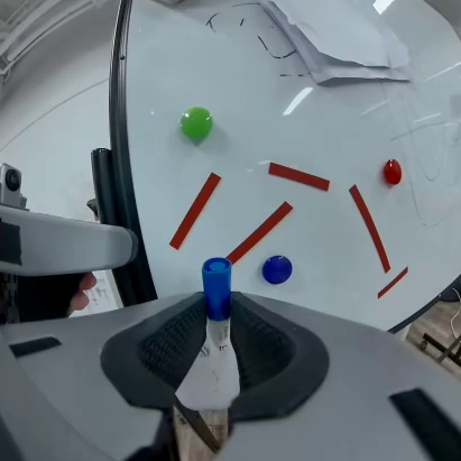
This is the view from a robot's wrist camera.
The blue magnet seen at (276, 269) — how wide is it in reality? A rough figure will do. 3 cm, roughly.
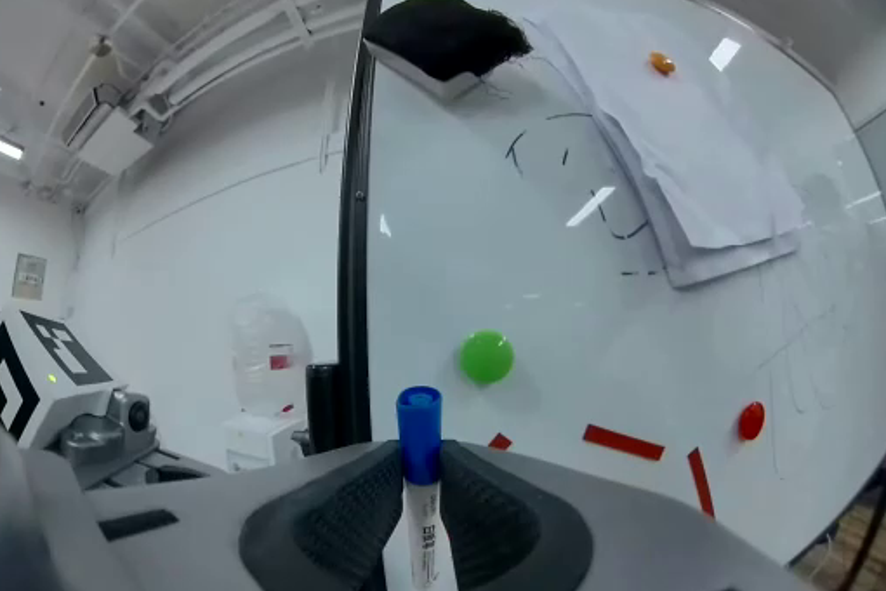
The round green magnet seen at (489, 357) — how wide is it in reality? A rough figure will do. 3 cm, roughly.
